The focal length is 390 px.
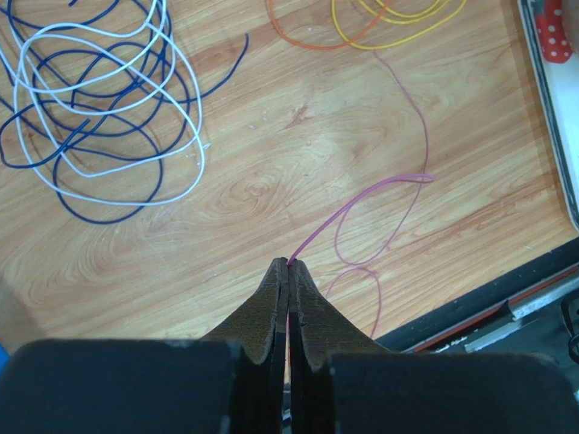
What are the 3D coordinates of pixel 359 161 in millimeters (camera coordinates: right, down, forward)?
(56, -44, 313)

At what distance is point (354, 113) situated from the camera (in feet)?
0.998

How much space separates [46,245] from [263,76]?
203mm

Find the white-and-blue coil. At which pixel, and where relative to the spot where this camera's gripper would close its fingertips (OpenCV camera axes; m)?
[98, 118], offset (-0.134, -0.090, 0.127)

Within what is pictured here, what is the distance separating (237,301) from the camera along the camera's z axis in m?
0.320

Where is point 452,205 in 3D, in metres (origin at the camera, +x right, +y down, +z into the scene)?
(0.139, -0.009, 0.333)

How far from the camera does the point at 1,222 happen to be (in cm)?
28.0

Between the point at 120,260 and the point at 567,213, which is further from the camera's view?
the point at 567,213

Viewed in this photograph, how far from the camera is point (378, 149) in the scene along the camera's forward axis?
31.3 centimetres

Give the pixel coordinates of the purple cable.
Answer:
(371, 191)

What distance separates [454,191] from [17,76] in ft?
1.102

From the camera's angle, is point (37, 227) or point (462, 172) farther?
point (462, 172)

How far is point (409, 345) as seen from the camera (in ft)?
1.210

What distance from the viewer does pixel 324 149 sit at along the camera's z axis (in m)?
0.306

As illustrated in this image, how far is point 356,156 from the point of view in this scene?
12.26 inches

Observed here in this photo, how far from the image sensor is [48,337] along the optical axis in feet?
0.988

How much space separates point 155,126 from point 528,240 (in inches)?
13.07

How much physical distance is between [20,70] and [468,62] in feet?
1.077

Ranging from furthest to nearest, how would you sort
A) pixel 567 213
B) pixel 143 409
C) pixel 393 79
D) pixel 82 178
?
1. pixel 567 213
2. pixel 393 79
3. pixel 82 178
4. pixel 143 409
